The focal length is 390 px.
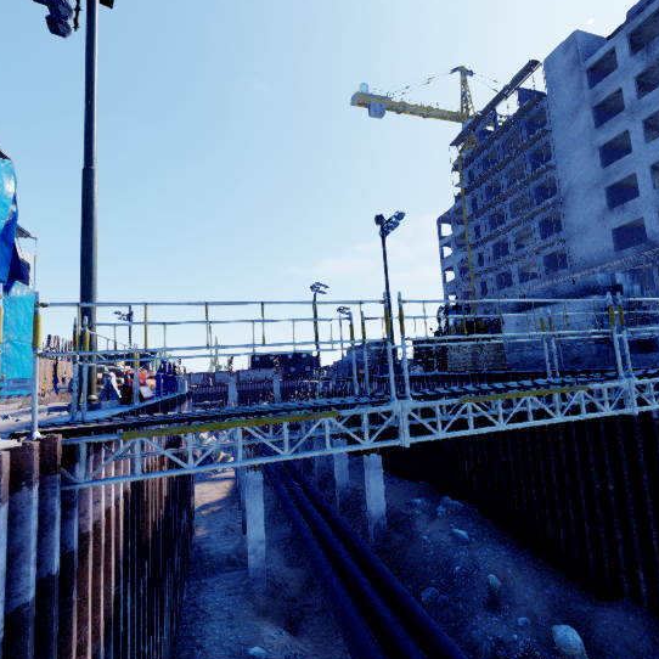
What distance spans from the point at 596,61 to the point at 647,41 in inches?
163

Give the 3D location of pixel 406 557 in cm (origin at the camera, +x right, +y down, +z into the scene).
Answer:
(300, 867, 1478)

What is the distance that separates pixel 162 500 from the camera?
10303 mm

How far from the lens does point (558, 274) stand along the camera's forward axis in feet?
130

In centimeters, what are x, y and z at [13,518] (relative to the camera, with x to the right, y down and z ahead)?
(-248, 149, 325)

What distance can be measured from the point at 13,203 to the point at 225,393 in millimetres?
45463

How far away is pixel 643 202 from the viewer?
31.1m

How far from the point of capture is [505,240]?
163ft

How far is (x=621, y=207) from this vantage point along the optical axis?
1295 inches

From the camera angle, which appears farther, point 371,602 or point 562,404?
point 371,602

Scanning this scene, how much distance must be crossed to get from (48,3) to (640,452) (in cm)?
1929

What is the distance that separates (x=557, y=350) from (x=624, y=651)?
801cm

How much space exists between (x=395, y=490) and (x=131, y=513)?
16592 mm

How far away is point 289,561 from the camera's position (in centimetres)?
1828

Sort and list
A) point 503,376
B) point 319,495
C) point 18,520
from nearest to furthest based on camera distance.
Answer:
1. point 18,520
2. point 503,376
3. point 319,495

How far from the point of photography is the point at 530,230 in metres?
46.3

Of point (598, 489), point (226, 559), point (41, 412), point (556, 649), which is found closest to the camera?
point (41, 412)

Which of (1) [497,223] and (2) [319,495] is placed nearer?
(2) [319,495]

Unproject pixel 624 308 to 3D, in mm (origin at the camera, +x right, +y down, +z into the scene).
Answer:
(9651, -702, 12119)

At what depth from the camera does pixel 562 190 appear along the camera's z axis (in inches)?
1529

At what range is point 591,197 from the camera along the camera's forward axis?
35.7m

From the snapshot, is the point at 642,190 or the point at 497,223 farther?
the point at 497,223

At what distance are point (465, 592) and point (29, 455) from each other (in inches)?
529
